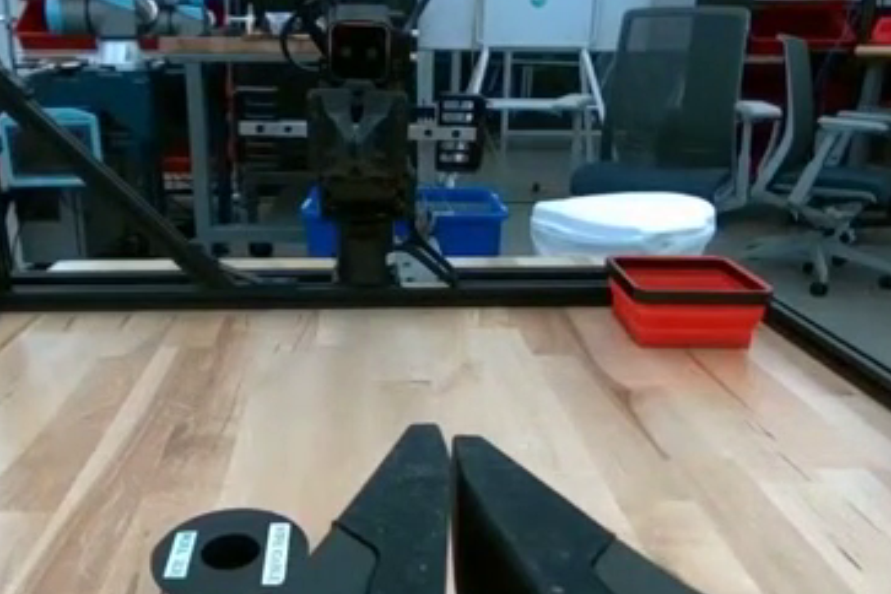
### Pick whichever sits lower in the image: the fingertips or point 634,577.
point 634,577

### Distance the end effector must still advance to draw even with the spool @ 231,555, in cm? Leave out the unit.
19.7

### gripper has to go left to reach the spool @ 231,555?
yes

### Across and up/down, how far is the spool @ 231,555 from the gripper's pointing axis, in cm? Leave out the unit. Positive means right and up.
-7.4, -16.2

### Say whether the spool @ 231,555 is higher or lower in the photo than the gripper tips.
lower

